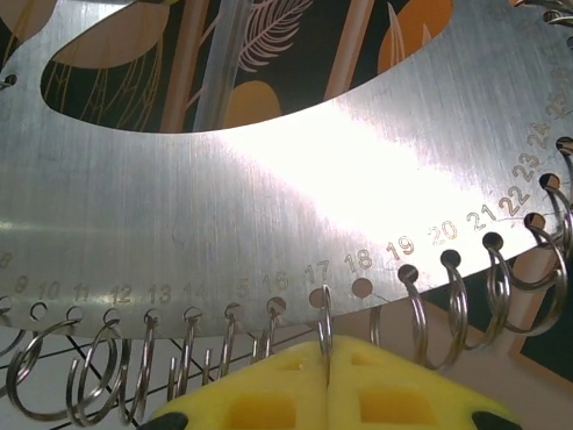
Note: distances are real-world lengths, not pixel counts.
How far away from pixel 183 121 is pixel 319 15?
0.314 metres

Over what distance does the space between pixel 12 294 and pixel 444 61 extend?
0.120 meters

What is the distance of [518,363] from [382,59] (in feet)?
1.419

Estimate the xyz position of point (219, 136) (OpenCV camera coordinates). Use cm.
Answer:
(-1.7, -2.0, 11.6)

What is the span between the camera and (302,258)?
0.106m

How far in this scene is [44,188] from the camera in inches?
4.80

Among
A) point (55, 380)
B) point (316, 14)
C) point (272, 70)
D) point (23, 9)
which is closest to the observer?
point (55, 380)

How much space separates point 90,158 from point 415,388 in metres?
0.097

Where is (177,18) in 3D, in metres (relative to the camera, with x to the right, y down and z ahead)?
(-0.183, -0.331, 0.768)

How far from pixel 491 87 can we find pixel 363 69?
1.930 ft

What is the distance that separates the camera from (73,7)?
138 mm

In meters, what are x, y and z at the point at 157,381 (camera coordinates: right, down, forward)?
(-0.137, 0.178, 0.506)

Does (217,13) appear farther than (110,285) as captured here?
Yes

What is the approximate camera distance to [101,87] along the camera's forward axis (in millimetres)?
729

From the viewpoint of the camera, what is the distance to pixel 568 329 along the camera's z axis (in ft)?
1.609

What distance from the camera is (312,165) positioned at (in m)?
0.110

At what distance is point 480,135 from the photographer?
0.339 feet

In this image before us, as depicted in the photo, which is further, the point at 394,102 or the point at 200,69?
the point at 200,69

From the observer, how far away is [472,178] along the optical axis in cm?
10.1

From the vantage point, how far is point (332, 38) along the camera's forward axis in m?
0.695

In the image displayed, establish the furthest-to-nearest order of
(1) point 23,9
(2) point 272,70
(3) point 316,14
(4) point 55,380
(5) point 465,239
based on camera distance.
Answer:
(2) point 272,70 > (3) point 316,14 > (1) point 23,9 > (4) point 55,380 > (5) point 465,239
